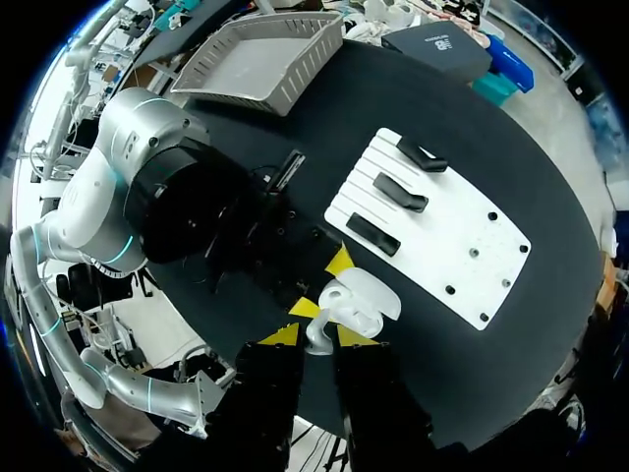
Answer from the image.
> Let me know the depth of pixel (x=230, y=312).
345 mm
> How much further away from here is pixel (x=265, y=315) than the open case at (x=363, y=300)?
193 mm
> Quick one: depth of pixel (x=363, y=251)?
275 mm
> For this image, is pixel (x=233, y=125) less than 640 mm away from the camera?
yes
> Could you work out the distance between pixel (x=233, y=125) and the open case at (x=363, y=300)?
382 mm
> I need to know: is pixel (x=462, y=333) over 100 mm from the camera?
yes
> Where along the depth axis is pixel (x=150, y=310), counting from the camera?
1581 mm
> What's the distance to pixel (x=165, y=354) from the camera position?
1576 mm
